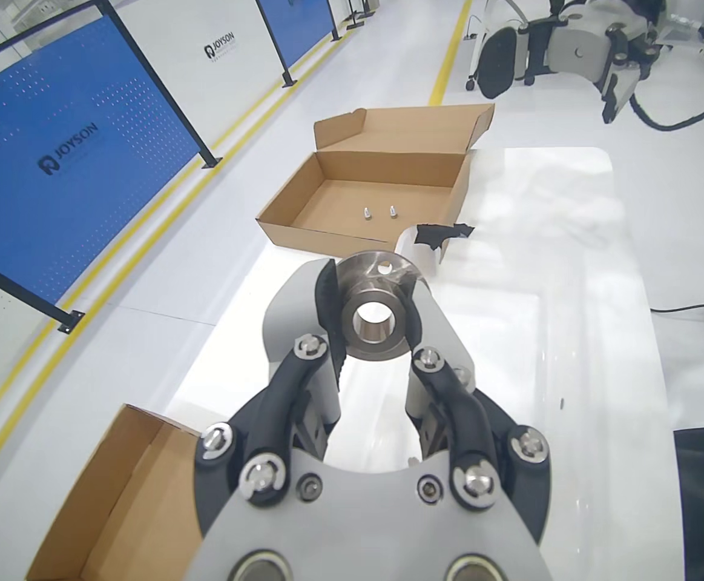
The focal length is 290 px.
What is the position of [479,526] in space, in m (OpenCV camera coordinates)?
(0.024, 0.045, 0.053)

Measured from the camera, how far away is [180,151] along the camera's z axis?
208.2cm

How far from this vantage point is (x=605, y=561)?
0.220 m

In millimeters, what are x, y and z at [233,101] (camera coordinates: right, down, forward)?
(-1045, -1656, 2486)

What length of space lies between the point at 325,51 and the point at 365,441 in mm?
4377

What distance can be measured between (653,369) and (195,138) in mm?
2701

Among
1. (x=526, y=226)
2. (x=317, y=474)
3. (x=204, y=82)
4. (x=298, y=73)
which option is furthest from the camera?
(x=298, y=73)

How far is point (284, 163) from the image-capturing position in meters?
2.077

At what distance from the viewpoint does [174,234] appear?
193.8cm

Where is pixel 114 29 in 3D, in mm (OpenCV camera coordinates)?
(-1393, -1516, 1544)

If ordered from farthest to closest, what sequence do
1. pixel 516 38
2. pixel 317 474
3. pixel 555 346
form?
pixel 555 346
pixel 516 38
pixel 317 474

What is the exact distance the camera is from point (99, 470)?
33.5cm

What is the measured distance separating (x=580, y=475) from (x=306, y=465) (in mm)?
334

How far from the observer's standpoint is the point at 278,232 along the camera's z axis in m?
0.515

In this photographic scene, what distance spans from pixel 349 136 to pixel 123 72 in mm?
1910

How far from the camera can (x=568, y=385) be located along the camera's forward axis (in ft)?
0.983

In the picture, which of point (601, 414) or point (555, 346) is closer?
point (601, 414)

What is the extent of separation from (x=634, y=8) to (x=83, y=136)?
226.1 centimetres

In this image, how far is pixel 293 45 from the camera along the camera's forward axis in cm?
302.2

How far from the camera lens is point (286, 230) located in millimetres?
496

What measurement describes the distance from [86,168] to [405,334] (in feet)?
7.252

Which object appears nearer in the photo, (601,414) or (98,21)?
(601,414)

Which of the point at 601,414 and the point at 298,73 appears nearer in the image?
the point at 601,414
